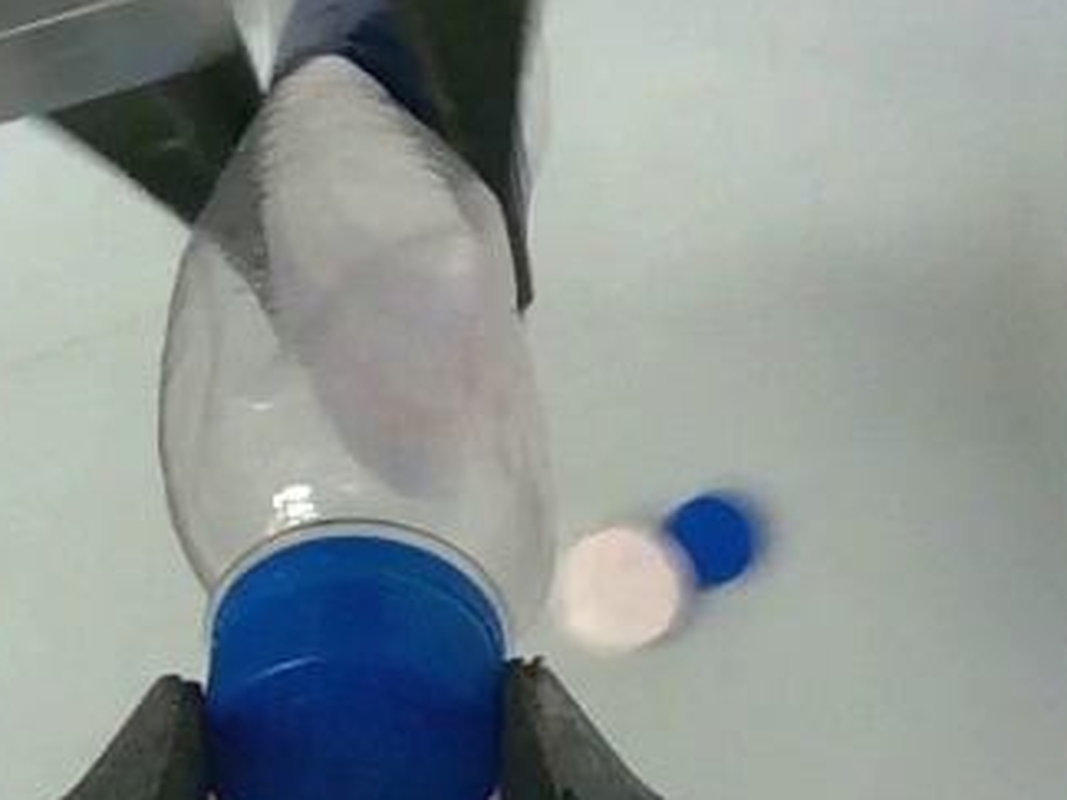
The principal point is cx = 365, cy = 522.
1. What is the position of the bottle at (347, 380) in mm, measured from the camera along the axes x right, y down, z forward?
-2, -15, 155
